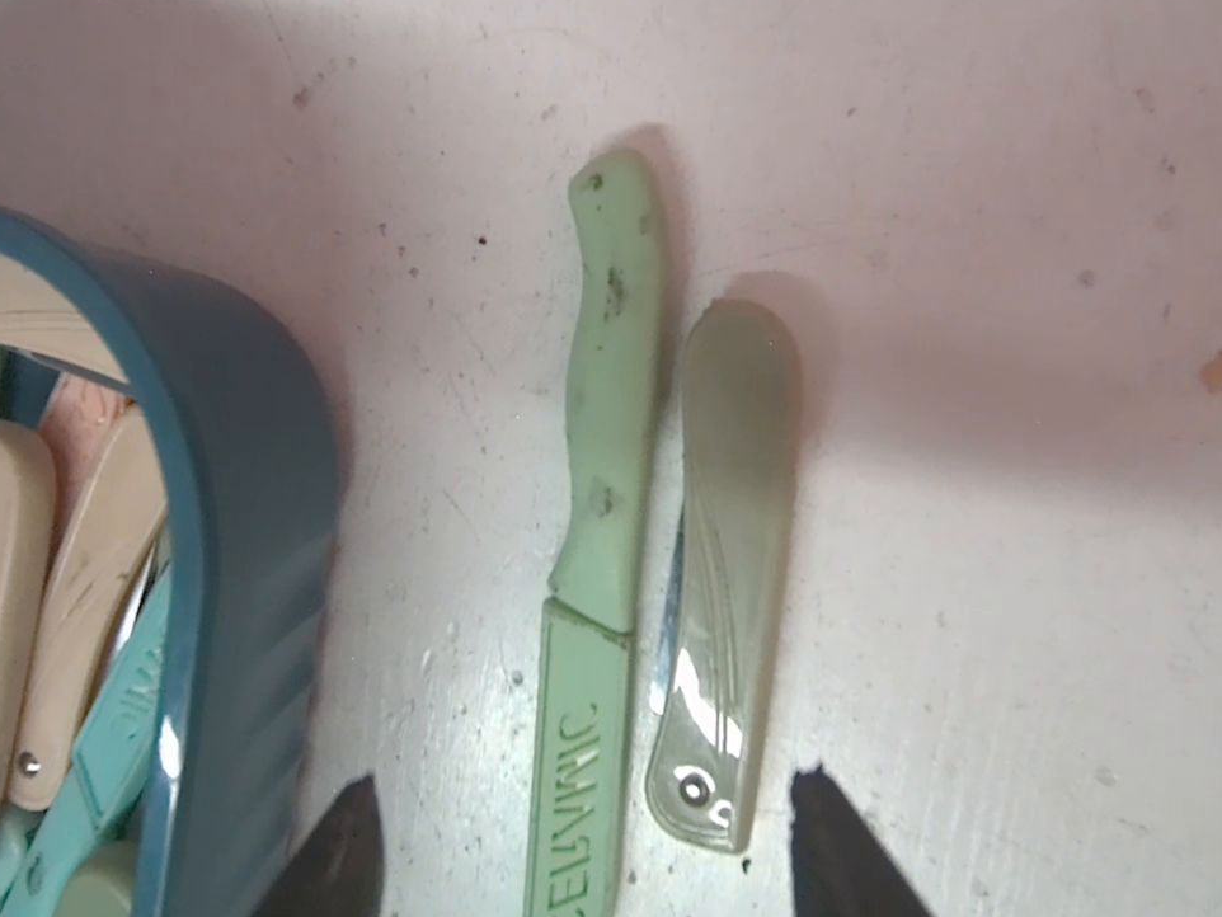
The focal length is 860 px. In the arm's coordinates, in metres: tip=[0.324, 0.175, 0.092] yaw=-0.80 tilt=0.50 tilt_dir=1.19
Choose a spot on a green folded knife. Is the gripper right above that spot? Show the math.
Green folded knife: pixel (723, 554)
Going straight down, the gripper lands at: (691, 617)
Gap right in the image ~ 0.006 m
Gap up in the image ~ 0.012 m
Image right, in the arm's axes = (cos(yaw), sin(yaw)) = (cos(-0.80), sin(-0.80)) = (0.697, -0.717)
Image up, in the arm's axes = (-sin(yaw), cos(yaw)) = (0.717, 0.697)
Move = gap right * image right + gap up * image up = 0.006 * (0.697, -0.717) + 0.012 * (0.717, 0.697) = (0.013, 0.004) m
Goal = tip + move = (0.324, 0.175) + (0.013, 0.004) = (0.337, 0.179) m
Length of the move = sqrt(0.013**2 + 0.004**2) = 0.014 m
Lined up (within 0.02 m)? 0.014 < 0.02, so yes
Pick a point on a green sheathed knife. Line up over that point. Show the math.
Green sheathed knife: pixel (612, 395)
Going straight down, the gripper lands at: (691, 617)
Gap right in the image ~ -0.015 m
Gap up in the image ~ 0.040 m
Image right, in the arm's axes = (cos(yaw), sin(yaw)) = (cos(-0.80), sin(-0.80)) = (0.697, -0.717)
Image up, in the arm's axes = (-sin(yaw), cos(yaw)) = (0.717, 0.697)
Move = gap right * image right + gap up * image up = -0.015 * (0.697, -0.717) + 0.040 * (0.717, 0.697) = (0.018, 0.039) m
Goal = tip + move = (0.324, 0.175) + (0.018, 0.039) = (0.342, 0.214) m
Length of the move = sqrt(0.018**2 + 0.039**2) = 0.043 m
Lined up already (within 0.02 m)? 0.043 >= 0.02, so no
